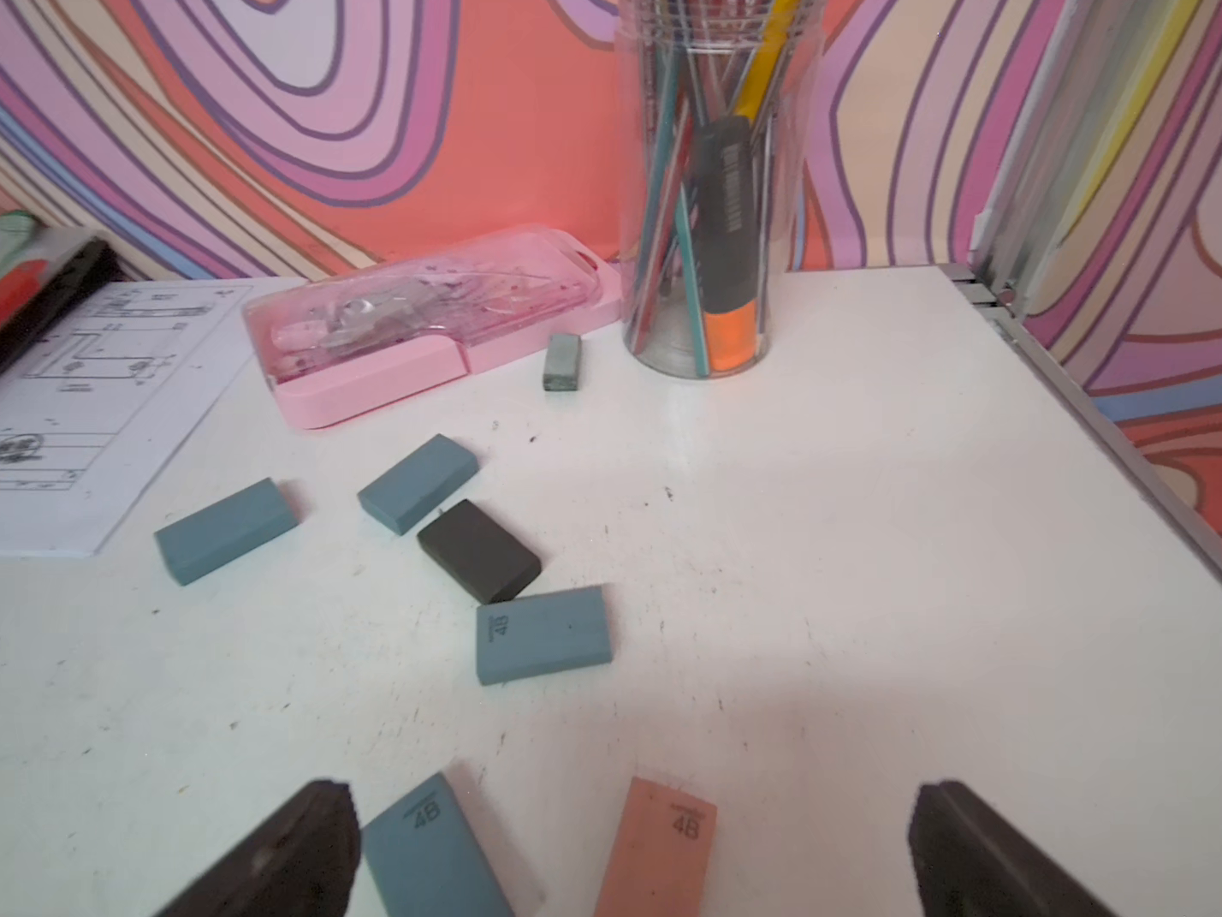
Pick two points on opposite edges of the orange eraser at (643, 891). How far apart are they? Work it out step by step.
True size ≈ 2.7 cm
Edge pixels: (603, 882), (701, 905)
Size in the image = sqrt((701 - 603)^2 + (905 - 882)^2) = 101 px
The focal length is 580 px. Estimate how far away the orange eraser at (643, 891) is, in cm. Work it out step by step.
Depth = focal length * true size / size in the image = 580 * 2.7 / 101 = 15.5 cm
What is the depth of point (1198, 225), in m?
0.298
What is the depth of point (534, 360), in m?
0.328
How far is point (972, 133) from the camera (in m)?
0.380
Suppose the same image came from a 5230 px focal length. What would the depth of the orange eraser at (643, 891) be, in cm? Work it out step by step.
Depth = focal length * true size / size in the image = 5230 * 2.7 / 101 = 139.8 cm
